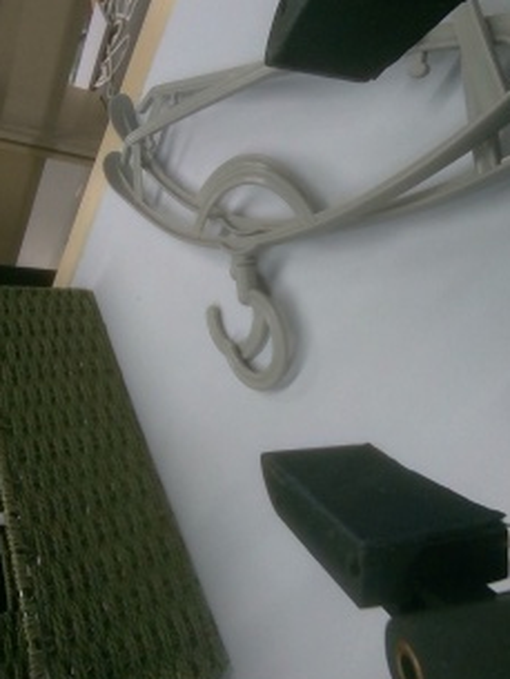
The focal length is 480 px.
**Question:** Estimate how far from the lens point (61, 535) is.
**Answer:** Approximately 34.8 centimeters.

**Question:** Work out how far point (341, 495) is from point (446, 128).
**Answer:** Approximately 19.5 centimeters.

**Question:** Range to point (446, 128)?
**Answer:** Approximately 21.1 centimeters.

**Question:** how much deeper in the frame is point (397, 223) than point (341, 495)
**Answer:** Approximately 15.9 centimeters.

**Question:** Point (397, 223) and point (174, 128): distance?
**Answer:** Approximately 23.6 centimeters.

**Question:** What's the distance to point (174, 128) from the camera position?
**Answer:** Approximately 38.6 centimeters.

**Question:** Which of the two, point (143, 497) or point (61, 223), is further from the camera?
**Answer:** Point (61, 223).

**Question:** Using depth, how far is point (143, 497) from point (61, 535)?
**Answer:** Approximately 6.8 centimeters.

